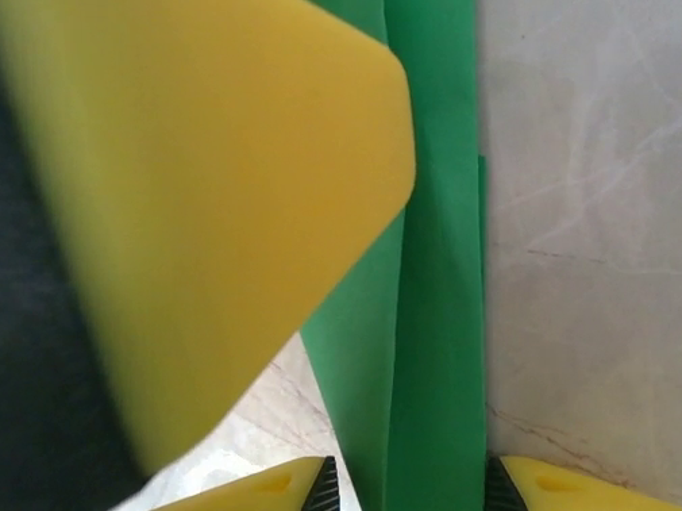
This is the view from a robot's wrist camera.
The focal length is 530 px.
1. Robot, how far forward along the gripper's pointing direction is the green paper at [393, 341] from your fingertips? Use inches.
~0.3 inches
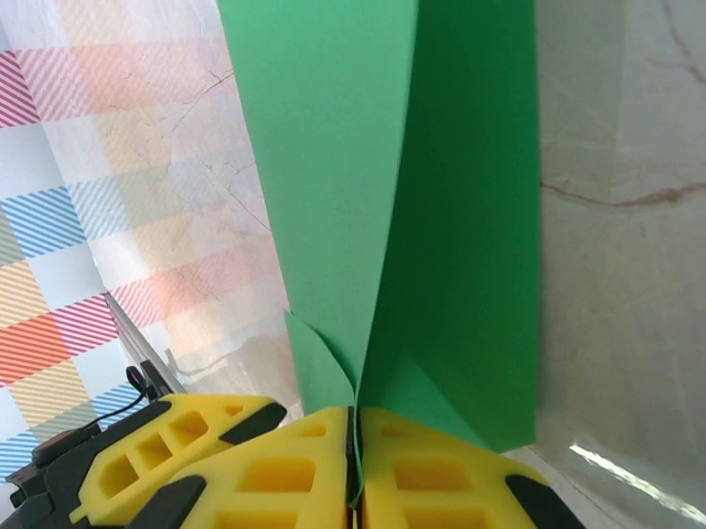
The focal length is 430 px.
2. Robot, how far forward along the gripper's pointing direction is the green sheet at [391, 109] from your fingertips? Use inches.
~0.7 inches
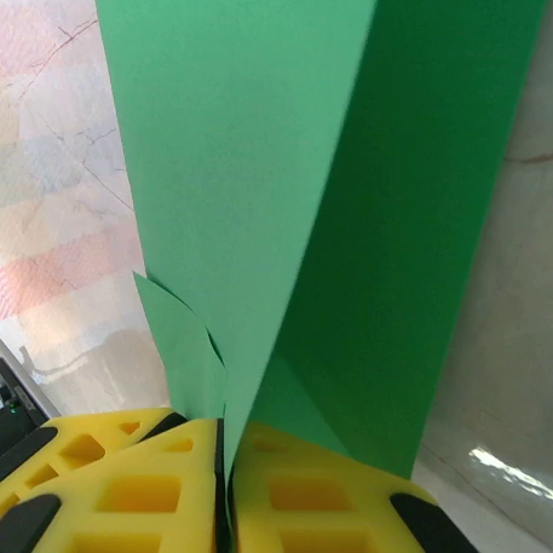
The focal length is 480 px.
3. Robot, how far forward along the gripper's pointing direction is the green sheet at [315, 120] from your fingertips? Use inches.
~0.3 inches
